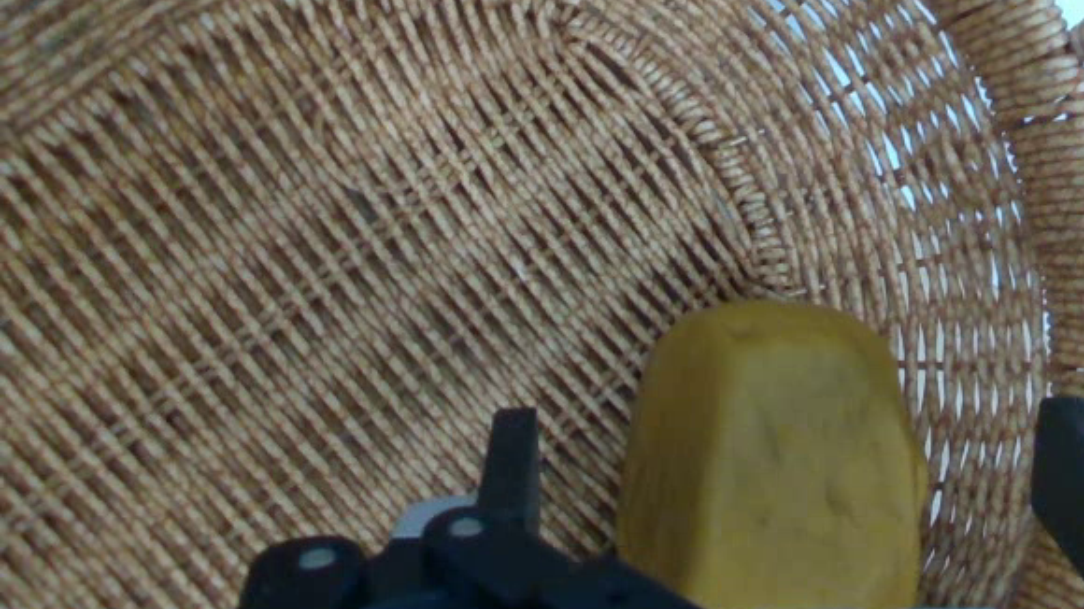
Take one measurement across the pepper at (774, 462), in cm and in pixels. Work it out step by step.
True span ~ 6.6 cm
Endpoints: (626, 451), (928, 474)
Span in the image = sqrt((928 - 626)**2 + (474 - 451)**2) = 303 px
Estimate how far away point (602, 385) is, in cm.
26.4
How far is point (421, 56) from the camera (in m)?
0.26
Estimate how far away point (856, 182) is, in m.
0.27
